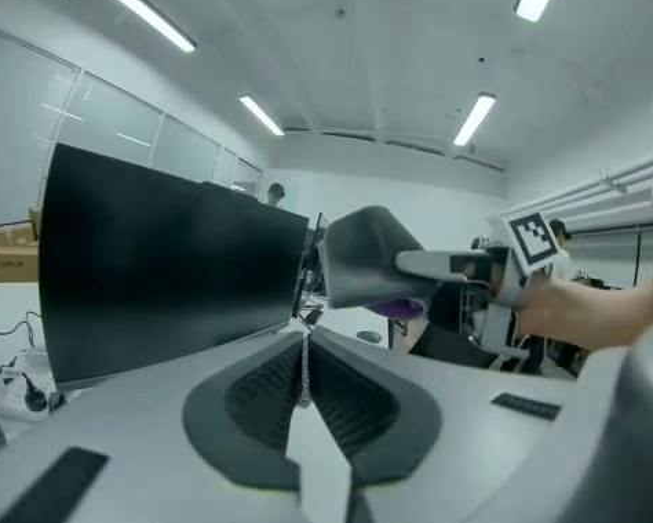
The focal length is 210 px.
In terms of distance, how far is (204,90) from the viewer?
2.218 meters

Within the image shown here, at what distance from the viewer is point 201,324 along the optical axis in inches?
13.60

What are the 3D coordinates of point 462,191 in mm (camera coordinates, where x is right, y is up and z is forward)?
(2915, 1400, 3899)

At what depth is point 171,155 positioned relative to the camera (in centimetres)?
217.6

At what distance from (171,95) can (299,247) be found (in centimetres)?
316.3

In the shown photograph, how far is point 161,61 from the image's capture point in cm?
141.7

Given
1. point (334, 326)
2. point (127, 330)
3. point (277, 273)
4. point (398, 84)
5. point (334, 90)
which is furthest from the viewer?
point (334, 90)

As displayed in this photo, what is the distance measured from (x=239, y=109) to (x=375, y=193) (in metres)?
3.215

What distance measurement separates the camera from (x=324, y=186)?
4341 millimetres

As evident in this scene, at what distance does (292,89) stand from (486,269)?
3.946 meters

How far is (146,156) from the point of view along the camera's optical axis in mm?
1846

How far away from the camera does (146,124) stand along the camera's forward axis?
5.493 ft

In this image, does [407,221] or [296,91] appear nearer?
[296,91]

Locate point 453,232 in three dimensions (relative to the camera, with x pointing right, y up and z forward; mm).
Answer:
(2631, 532, 3968)

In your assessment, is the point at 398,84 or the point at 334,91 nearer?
the point at 398,84

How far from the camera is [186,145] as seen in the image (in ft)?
7.713

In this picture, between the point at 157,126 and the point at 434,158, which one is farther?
the point at 434,158

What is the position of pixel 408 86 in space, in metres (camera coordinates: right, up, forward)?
(1.289, 2.518, 2.354)

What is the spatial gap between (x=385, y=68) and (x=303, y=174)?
2.755 m

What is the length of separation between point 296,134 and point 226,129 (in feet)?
6.472

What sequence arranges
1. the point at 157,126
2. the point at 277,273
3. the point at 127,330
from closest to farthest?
the point at 127,330 < the point at 277,273 < the point at 157,126

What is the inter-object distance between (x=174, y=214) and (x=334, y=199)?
14.007 ft

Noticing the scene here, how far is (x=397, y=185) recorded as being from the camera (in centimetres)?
412.0
